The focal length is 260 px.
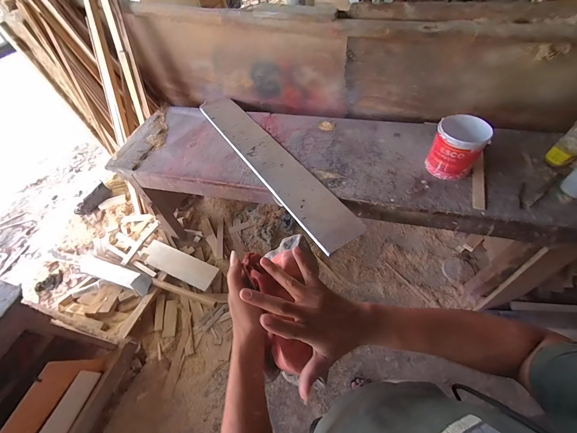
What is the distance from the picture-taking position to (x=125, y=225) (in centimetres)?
208.4

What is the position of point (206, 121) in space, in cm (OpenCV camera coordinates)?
(-48.1, -55.6, 151.9)

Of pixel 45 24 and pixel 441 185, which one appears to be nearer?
pixel 441 185

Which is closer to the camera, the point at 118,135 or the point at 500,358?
the point at 500,358

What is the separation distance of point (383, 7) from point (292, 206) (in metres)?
0.92

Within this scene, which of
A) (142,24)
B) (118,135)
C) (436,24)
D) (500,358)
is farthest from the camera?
(118,135)

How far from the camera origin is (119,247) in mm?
1917

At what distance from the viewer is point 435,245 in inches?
69.22

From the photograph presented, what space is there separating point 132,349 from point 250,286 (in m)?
1.41

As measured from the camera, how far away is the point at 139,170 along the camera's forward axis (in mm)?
1363

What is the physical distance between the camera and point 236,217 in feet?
6.83

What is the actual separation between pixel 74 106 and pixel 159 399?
1947mm

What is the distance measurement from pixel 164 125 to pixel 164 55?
17.68 inches

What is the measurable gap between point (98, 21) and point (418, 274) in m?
2.33

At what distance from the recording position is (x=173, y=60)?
1619mm

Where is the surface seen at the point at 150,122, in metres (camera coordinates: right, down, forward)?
(-0.830, -0.564, 1.565)

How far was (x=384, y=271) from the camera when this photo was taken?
5.528 feet

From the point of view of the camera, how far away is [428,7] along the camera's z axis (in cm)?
110.1

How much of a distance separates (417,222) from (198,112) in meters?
1.37

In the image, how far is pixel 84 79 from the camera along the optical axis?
5.270 feet

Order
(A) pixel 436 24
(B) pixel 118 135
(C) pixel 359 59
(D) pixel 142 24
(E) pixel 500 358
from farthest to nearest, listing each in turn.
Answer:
(B) pixel 118 135, (D) pixel 142 24, (C) pixel 359 59, (A) pixel 436 24, (E) pixel 500 358

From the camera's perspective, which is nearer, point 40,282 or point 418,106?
point 418,106

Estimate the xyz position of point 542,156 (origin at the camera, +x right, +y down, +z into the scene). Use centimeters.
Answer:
(106.8, -25.0, 109.5)
